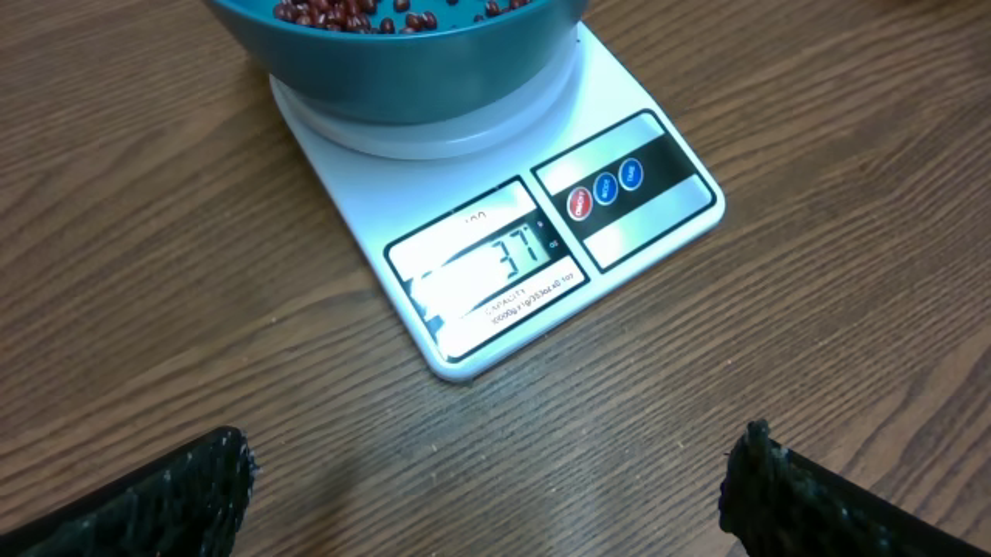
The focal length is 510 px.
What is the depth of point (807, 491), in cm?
7.3
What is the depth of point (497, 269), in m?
0.21
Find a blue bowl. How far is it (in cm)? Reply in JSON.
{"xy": [418, 78], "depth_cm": 16.0}
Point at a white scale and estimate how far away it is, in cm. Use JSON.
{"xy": [517, 203], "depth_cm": 21.4}
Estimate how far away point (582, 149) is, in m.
0.22
